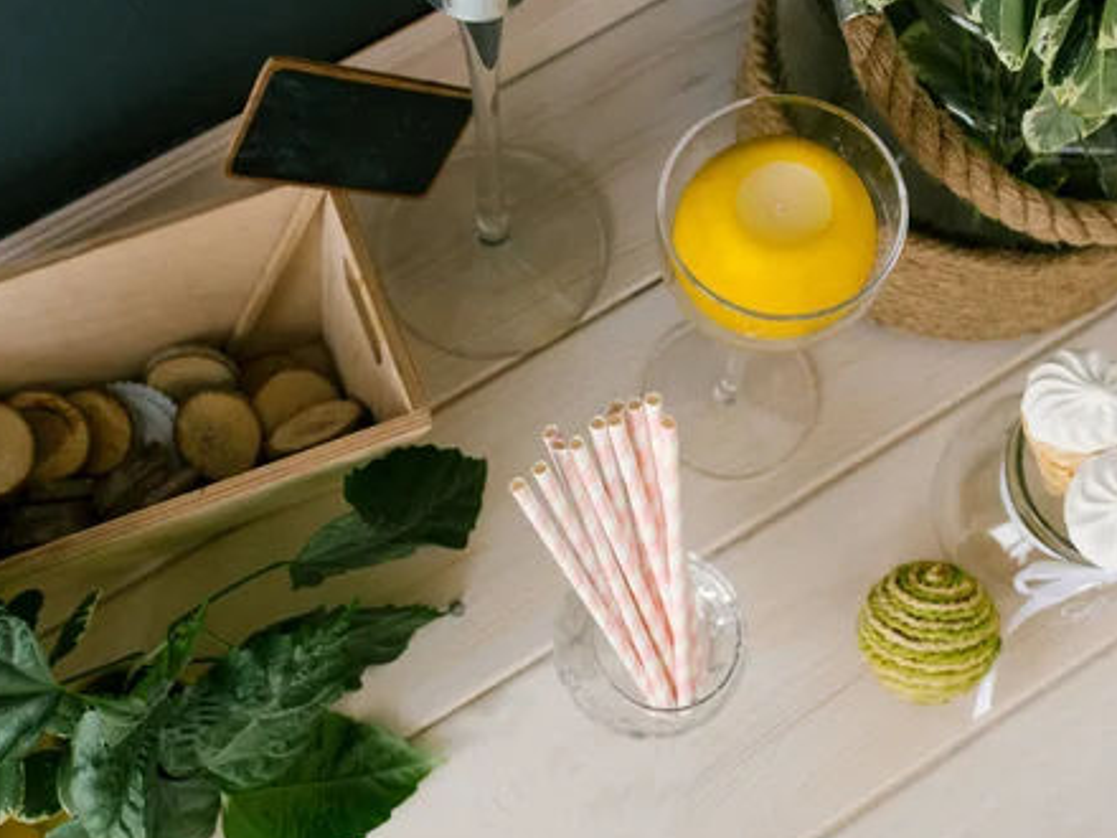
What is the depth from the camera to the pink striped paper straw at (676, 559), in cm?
69.8
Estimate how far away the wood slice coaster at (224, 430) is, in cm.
91.1
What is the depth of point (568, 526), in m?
0.67
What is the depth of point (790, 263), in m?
0.78
